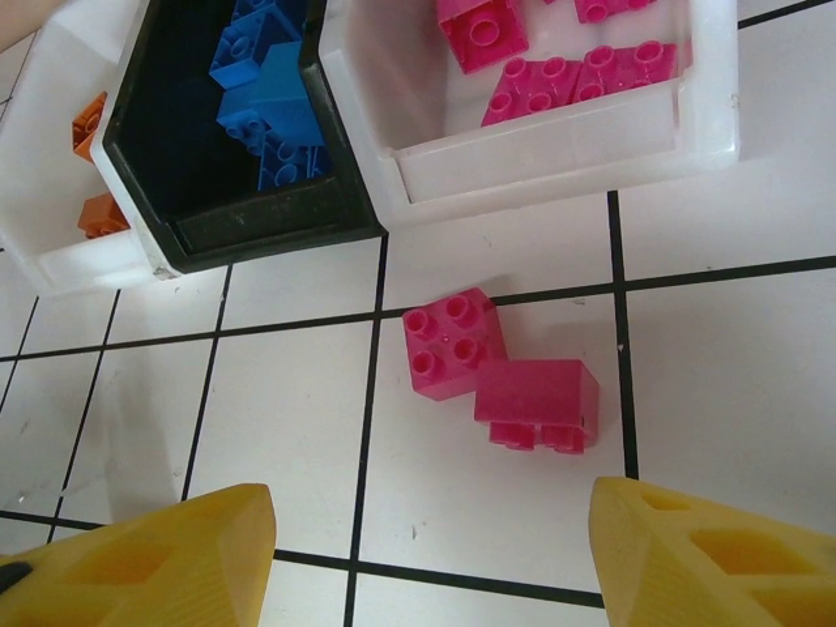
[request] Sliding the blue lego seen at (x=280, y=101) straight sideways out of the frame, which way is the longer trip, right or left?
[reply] right
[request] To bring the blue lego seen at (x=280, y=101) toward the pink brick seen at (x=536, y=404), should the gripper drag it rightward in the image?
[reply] yes
